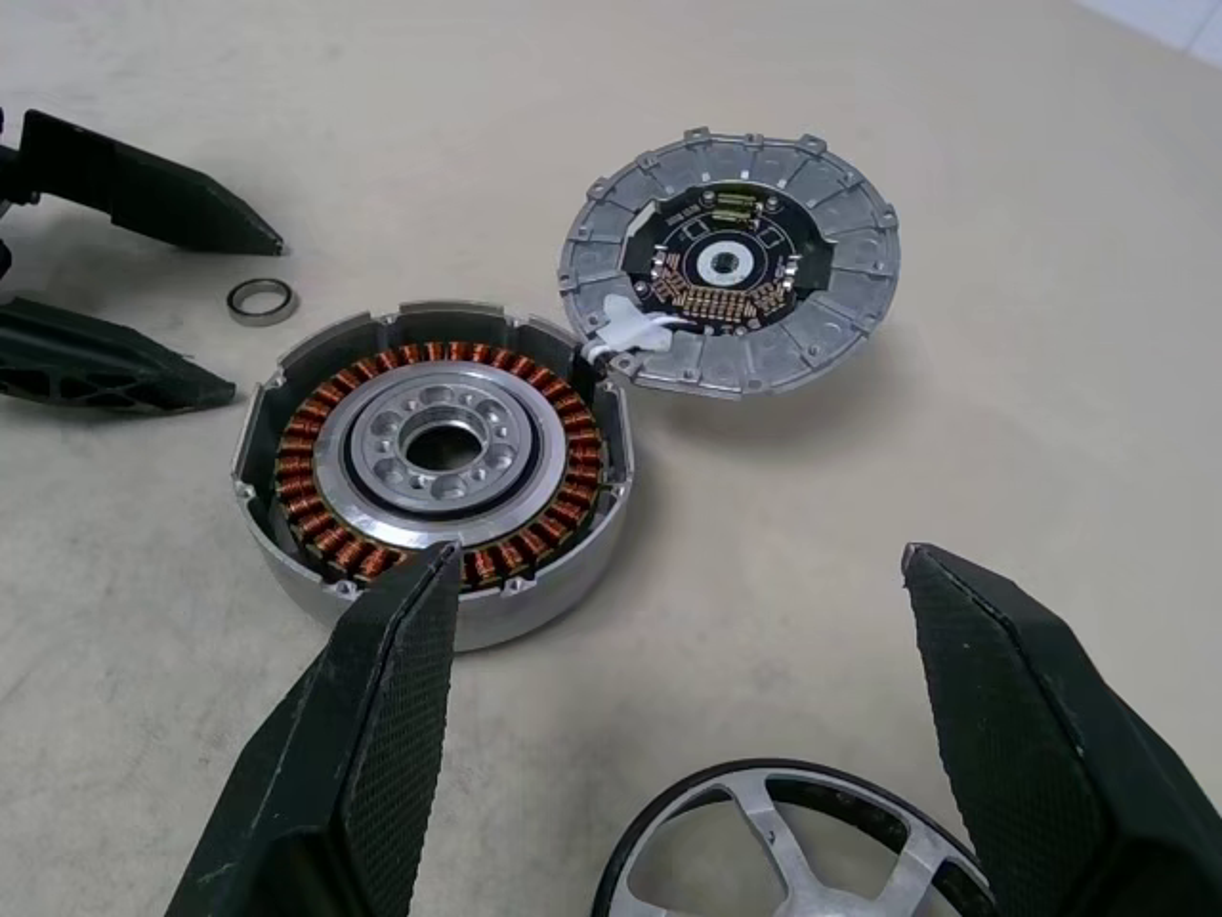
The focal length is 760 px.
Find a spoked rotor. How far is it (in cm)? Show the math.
Pixel: (793, 851)
Edge pixels: (621, 837), (953, 837)
Size in pixels = 953 - 621 = 332 px
True size ≈ 6.1 cm
Distance = focal length * true size / size in pixels = 760 * 6.1 / 332 = 14.0 cm
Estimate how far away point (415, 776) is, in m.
0.08
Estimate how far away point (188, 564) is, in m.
0.18
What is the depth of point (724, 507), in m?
0.20
